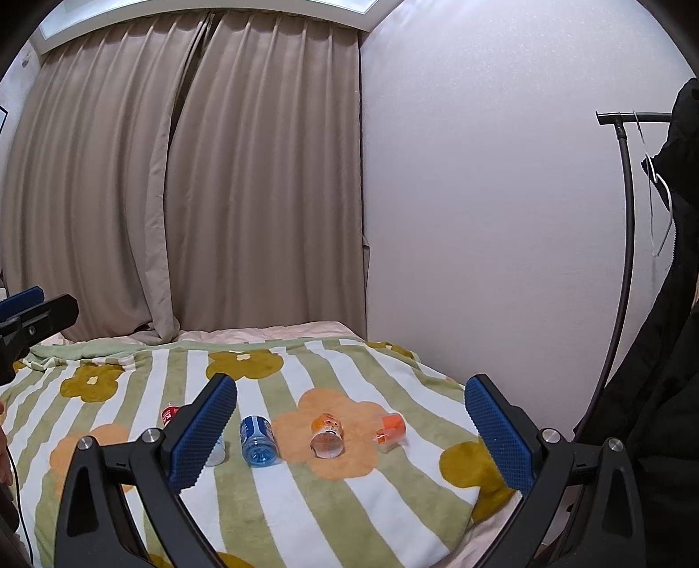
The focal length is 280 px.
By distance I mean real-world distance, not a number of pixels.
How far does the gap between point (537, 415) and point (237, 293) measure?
126.0 cm

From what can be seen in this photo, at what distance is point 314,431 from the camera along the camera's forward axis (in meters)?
0.454

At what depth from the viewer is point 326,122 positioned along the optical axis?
1.254 m

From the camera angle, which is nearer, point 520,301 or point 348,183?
point 520,301

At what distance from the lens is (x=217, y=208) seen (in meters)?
1.120

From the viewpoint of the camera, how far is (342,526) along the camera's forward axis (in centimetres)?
27.3

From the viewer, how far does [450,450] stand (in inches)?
16.80

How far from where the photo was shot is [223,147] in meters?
1.074

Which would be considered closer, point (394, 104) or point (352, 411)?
point (352, 411)

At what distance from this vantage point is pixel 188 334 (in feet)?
3.196

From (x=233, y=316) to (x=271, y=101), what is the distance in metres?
1.094

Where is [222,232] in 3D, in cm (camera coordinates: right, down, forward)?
(-58.0, -24.0, 115.8)

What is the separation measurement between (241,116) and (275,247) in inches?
27.70

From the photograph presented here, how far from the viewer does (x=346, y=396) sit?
62.8 cm

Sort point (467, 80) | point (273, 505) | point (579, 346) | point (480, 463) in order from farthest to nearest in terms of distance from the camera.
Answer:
1. point (467, 80)
2. point (579, 346)
3. point (480, 463)
4. point (273, 505)

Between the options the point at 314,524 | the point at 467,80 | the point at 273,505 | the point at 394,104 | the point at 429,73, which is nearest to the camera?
the point at 314,524

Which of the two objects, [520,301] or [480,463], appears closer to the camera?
[480,463]

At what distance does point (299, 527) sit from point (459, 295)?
780 mm

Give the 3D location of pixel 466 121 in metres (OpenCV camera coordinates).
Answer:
(0.382, -0.540, 0.730)

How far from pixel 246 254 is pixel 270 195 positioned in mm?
302

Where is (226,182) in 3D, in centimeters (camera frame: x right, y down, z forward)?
(-56.9, -47.6, 112.8)

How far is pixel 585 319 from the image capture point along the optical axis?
17.94 inches

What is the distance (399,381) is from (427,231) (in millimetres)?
549
